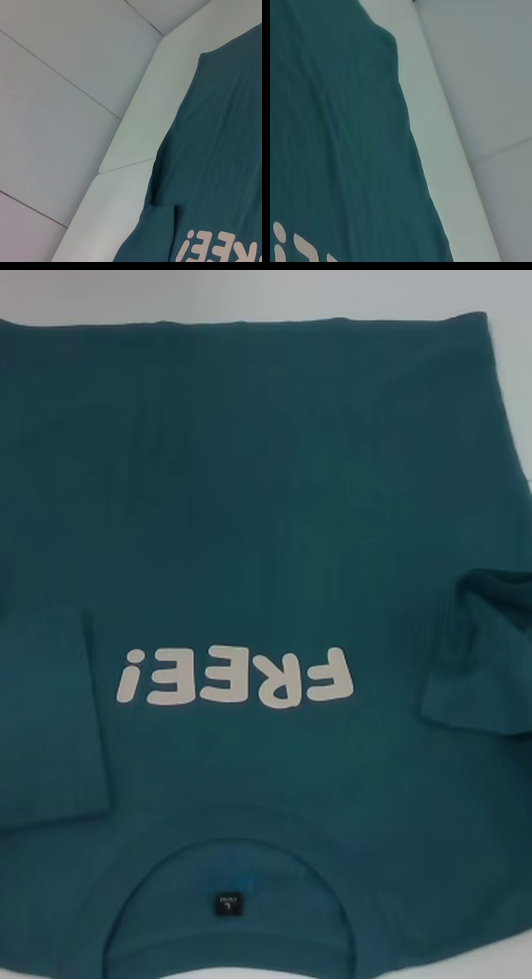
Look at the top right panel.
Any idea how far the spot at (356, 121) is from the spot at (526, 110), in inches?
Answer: 21.3 inches or so.
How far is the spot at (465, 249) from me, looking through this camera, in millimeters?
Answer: Somewhere near 794 millimeters.
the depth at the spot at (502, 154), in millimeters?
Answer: Around 1074 millimeters.
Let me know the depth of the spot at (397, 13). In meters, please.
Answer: The spot at (397, 13) sits about 1.069 meters away.
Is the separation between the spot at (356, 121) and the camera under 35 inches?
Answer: Yep
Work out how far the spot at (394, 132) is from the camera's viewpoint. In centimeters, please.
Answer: Roughly 71.1 centimeters from the viewpoint.
